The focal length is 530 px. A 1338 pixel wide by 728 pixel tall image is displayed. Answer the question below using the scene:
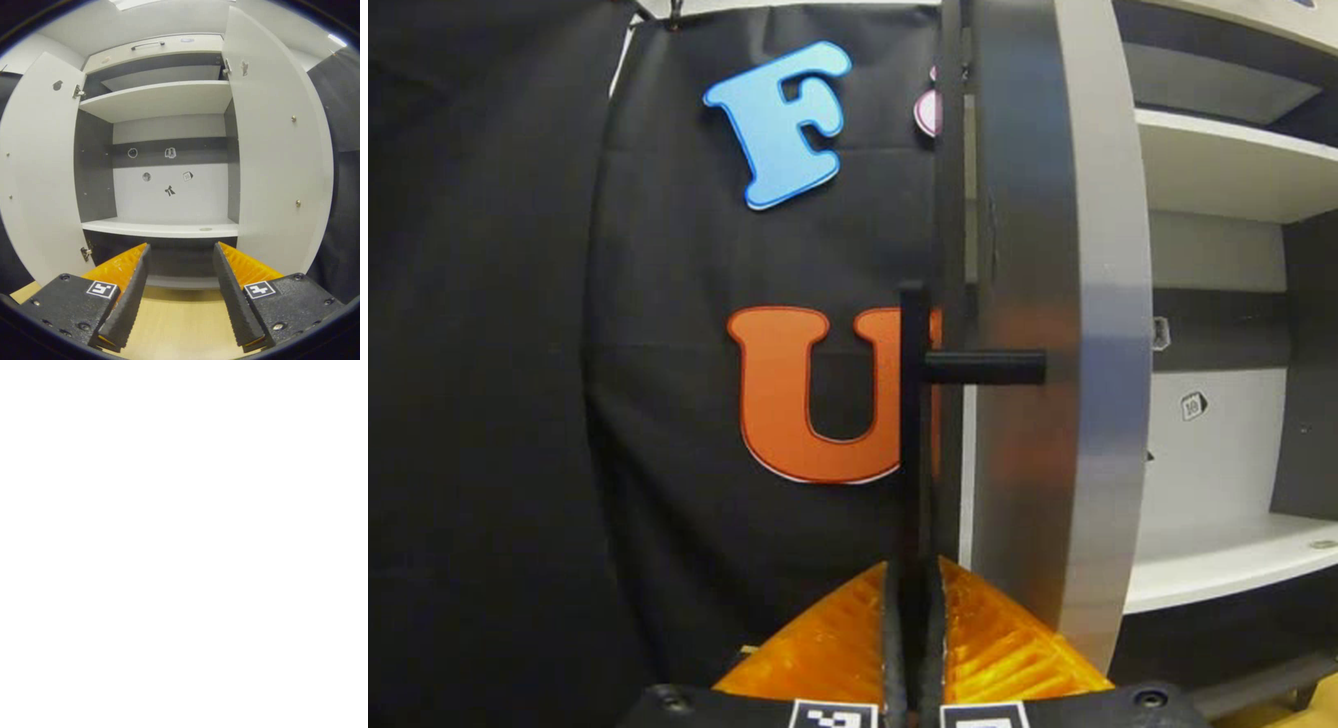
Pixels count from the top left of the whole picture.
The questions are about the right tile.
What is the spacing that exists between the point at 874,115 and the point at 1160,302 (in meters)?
0.588

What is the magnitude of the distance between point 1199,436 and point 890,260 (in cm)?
53.5

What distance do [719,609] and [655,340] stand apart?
1.688 feet

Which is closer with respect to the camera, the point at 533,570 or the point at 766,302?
the point at 533,570

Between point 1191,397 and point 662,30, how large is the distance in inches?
46.60

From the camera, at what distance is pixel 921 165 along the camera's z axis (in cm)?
80.2

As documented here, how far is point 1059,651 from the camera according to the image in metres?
0.091

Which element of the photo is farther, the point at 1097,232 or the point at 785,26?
the point at 785,26

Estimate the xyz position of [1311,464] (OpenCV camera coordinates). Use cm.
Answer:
(56.8, 15.9, 46.3)

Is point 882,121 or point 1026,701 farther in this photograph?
point 882,121

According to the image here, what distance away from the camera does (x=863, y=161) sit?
806 millimetres

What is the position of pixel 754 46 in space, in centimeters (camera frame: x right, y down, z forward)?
(-21.6, -68.1, 82.5)

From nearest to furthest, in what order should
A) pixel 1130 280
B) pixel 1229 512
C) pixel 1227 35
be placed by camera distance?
pixel 1130 280 → pixel 1227 35 → pixel 1229 512

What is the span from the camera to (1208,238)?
51.0cm

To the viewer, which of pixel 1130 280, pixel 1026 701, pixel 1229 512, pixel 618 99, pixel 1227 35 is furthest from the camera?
pixel 618 99

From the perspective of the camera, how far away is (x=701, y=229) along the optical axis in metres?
0.802

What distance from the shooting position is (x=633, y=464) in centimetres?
76.9

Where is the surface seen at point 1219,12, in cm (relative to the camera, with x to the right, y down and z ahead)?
(29.5, -33.7, 26.0)

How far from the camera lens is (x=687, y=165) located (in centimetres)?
80.4

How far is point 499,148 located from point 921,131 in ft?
2.204

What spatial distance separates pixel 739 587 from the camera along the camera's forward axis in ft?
2.581

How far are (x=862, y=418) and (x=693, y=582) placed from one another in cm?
43.0

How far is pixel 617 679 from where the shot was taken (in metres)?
0.652
